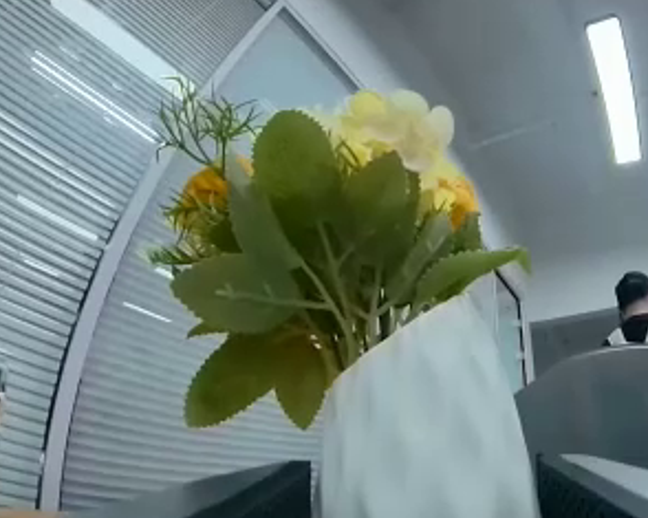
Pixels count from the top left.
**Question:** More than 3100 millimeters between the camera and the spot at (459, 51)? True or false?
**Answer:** false

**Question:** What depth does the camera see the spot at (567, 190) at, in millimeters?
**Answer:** 2944

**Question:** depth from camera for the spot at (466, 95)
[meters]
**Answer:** 2.556

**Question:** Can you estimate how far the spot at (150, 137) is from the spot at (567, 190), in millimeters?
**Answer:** 3748

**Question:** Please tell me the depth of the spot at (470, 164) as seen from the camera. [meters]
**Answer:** 2.560

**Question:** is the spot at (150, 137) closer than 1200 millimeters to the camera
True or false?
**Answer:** true

